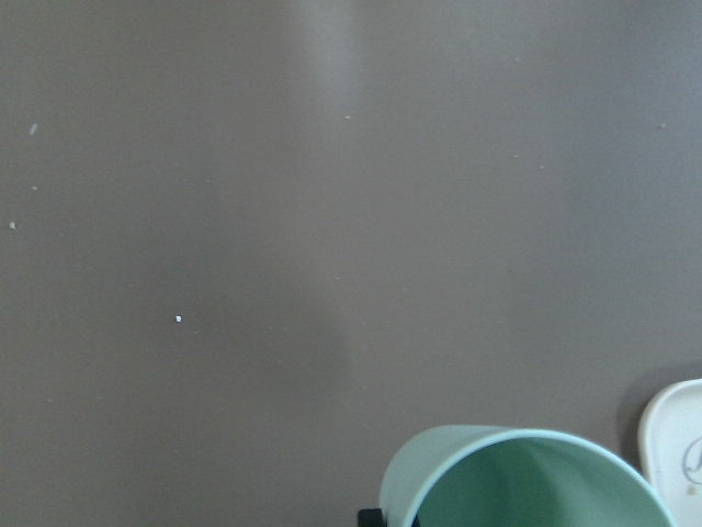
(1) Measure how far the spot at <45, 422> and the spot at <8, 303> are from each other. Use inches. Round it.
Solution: 3 in.
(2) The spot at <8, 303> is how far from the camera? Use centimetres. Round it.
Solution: 29 cm.
